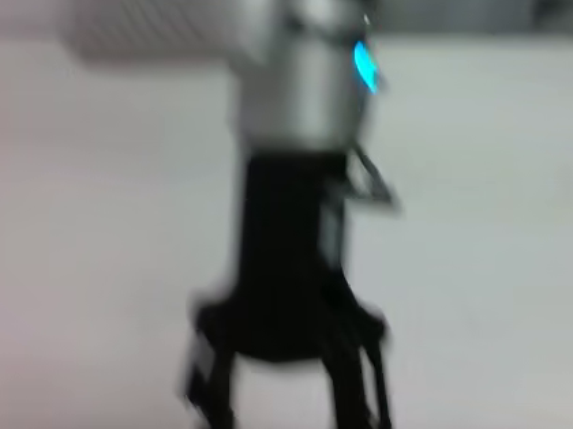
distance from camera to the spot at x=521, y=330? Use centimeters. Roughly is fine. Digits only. 51
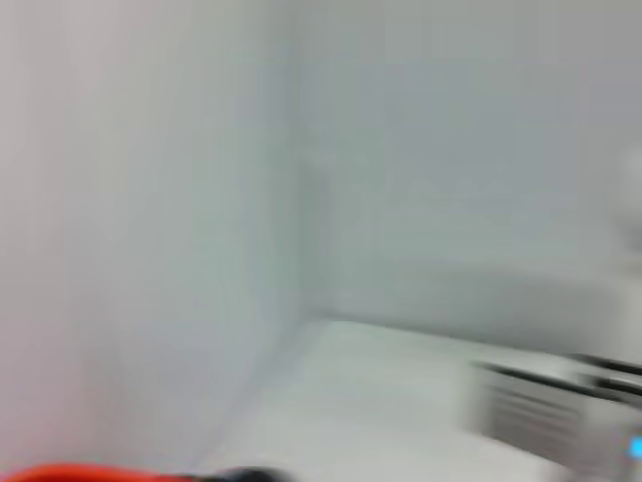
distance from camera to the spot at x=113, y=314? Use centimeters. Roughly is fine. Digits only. 52
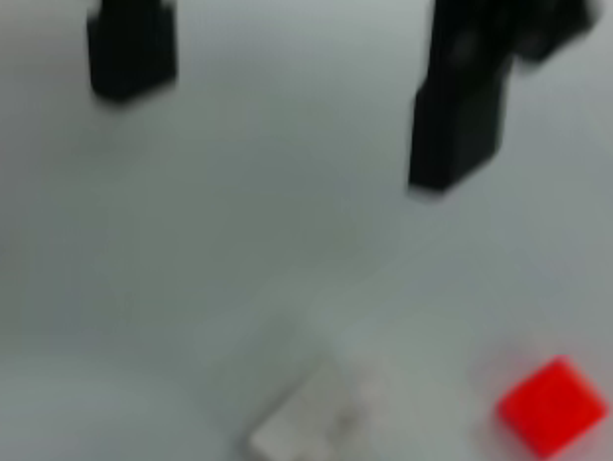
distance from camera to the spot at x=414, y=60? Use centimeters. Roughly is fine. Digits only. 29
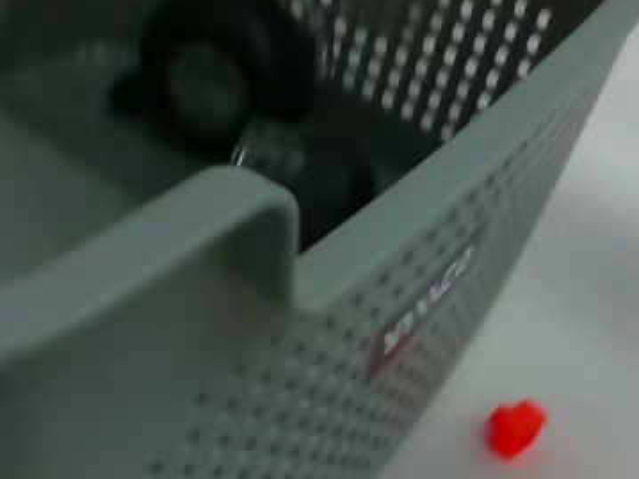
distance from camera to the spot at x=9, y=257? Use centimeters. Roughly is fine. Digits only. 40
